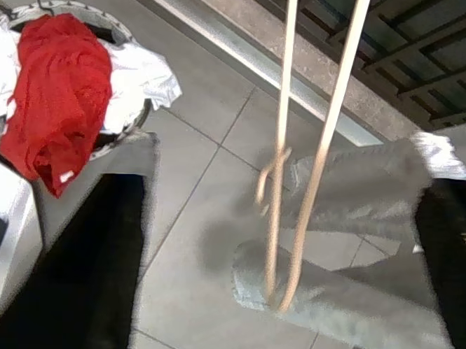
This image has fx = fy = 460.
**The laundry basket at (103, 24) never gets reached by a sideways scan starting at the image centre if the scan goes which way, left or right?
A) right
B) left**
A

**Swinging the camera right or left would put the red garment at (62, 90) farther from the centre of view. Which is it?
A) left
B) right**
B

